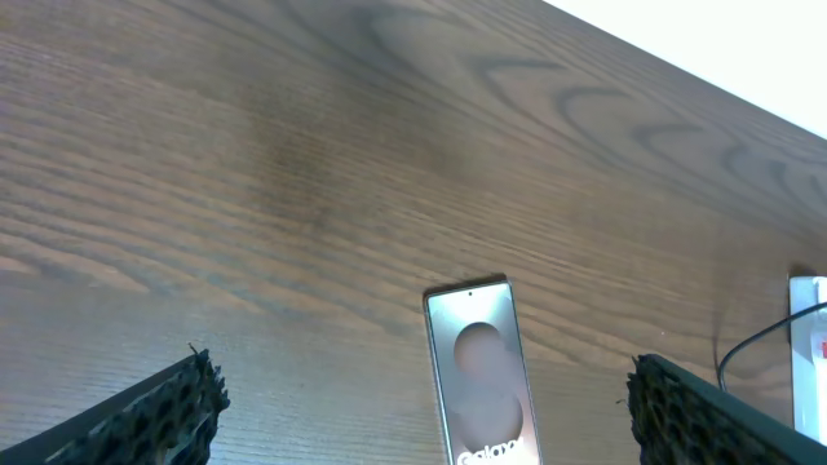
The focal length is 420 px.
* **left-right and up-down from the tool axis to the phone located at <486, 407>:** 0.056 meters to the right, then 0.203 meters down
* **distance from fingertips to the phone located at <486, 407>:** 0.271 meters
